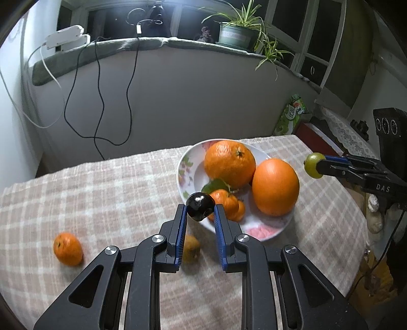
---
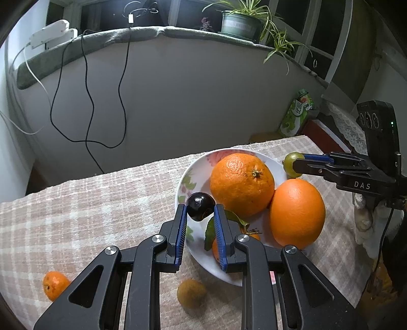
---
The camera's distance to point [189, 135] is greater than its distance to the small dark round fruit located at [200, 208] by 47.7 cm.
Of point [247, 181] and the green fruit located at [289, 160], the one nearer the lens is point [247, 181].
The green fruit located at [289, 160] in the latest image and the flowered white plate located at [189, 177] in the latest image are 13.5 cm apart.
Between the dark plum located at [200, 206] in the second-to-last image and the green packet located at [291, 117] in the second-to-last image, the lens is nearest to the dark plum.
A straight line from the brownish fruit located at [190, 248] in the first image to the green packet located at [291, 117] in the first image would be 90.1 cm long.
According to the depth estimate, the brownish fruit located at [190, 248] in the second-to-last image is 14.5 cm from the camera.
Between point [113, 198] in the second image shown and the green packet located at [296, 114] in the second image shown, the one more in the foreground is point [113, 198] in the second image shown.
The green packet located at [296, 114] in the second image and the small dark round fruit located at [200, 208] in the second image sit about 85.8 cm from each other.
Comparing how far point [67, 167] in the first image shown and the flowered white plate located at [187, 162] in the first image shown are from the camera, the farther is point [67, 167] in the first image shown.
